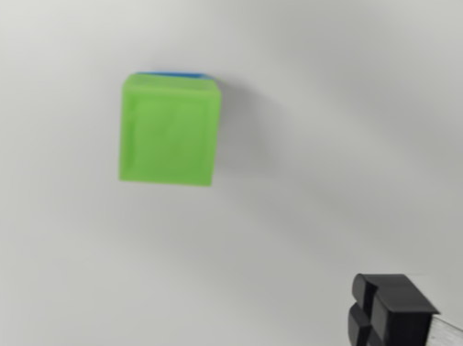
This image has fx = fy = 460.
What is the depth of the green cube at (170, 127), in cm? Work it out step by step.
Physical size ≈ 5.2 cm
Opposite edges: (121, 125), (216, 130)
Size in the image = √((216 − 121)² + (130 − 125)²) = 95 px
Depth = focal length × physical size ÷ size in the image = 460 × 5.2 ÷ 95 = 25.2 cm
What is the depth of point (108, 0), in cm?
33.3
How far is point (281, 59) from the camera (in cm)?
34.3
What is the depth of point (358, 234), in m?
0.382
